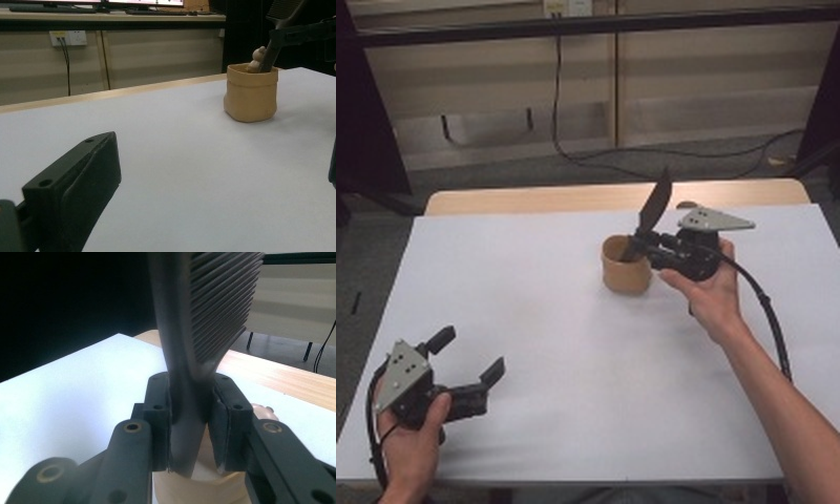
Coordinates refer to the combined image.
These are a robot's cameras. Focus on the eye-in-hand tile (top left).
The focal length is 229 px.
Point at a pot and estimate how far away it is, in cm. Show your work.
Position in the image: (250, 94)
Endpoints: (249, 122), (251, 71)
Apparent size = √((251 - 249)² + (122 - 71)²) = 51 px
Actual size ≈ 7.7 cm
Distance = focal length · actual size / apparent size = 229 · 7.7 / 51 = 34.6 cm
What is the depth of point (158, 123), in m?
0.34
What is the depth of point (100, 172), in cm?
7.7
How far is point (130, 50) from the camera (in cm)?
142.3
